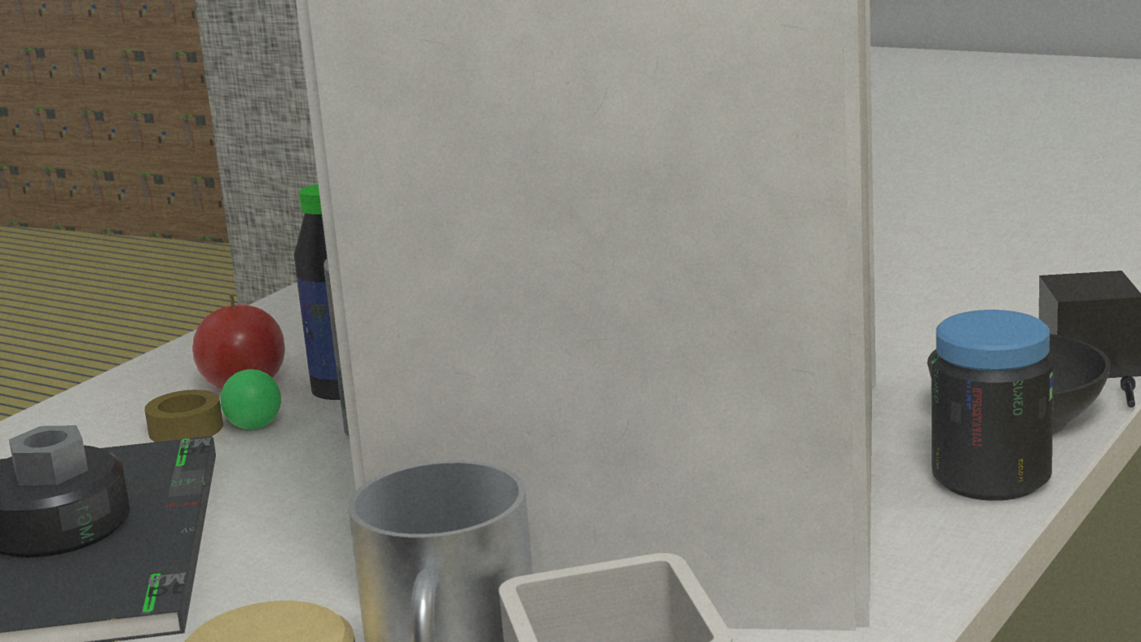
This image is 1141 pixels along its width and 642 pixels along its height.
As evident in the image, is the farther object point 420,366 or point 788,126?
point 420,366

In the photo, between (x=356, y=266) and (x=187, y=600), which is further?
(x=187, y=600)

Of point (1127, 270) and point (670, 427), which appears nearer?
point (670, 427)

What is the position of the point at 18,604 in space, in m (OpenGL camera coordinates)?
(-0.294, -0.151, -0.969)

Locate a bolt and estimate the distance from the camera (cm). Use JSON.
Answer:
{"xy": [1129, 388], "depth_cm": 115.4}

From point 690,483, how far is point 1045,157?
0.925 meters

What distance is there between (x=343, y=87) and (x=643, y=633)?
288 millimetres

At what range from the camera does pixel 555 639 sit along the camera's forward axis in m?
0.820

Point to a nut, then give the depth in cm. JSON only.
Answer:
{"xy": [48, 455], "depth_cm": 102.0}

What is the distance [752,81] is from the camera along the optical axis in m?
0.820

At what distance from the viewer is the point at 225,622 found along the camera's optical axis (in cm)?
88.9

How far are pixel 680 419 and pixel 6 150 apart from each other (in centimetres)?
443.9

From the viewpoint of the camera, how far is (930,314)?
132.7 cm

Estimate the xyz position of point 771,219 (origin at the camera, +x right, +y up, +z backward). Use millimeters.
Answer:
(93, 47, -841)

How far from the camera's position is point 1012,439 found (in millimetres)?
1013

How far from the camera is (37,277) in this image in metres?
4.601

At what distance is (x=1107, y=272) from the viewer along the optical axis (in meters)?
1.220

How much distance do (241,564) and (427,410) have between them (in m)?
0.192

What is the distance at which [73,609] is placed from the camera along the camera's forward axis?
959 mm
